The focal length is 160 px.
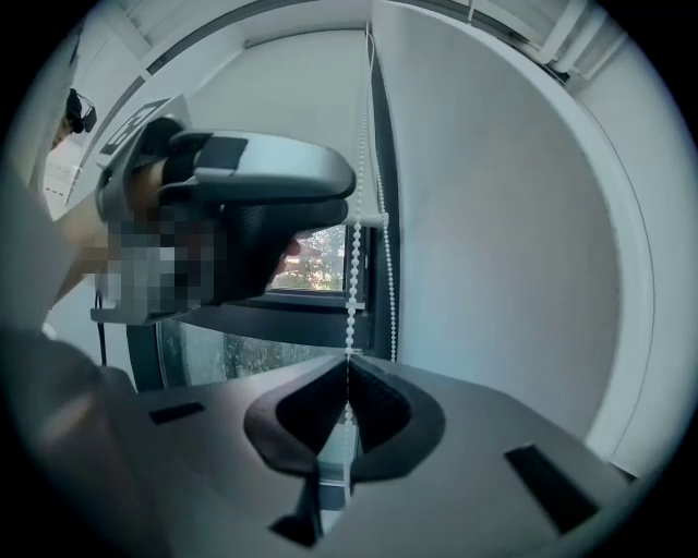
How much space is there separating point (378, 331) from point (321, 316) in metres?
0.108

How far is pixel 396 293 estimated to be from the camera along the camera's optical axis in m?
0.231

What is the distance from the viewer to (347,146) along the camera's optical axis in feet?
0.777

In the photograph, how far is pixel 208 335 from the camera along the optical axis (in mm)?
948

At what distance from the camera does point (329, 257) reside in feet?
1.060

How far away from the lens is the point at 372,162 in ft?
0.769

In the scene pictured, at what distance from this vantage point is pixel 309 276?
0.323 metres

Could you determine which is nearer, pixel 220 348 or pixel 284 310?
pixel 284 310

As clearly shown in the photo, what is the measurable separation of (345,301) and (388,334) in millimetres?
88

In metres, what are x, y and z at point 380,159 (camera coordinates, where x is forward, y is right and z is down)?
(0.251, 0.052, -0.206)

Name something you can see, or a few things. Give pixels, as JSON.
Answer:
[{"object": "white wall", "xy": [502, 219]}, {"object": "chain", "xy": [354, 252]}]

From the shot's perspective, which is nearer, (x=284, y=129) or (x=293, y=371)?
(x=293, y=371)

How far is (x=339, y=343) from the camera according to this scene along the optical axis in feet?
0.907

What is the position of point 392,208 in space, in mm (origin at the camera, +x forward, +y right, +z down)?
(243, 65, -108)

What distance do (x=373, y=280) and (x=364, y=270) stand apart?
24 mm

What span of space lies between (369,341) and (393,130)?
0.405 meters

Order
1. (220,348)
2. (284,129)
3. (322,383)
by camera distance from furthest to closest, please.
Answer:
(220,348) → (284,129) → (322,383)

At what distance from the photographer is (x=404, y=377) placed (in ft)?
0.233
